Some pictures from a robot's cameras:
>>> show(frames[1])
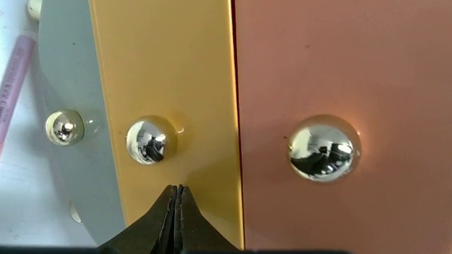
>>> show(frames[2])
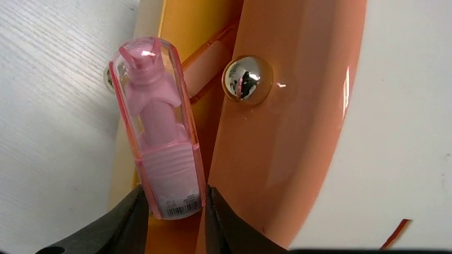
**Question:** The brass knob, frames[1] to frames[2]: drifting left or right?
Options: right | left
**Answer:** left

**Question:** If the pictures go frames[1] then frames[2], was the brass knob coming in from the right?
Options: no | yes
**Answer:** yes

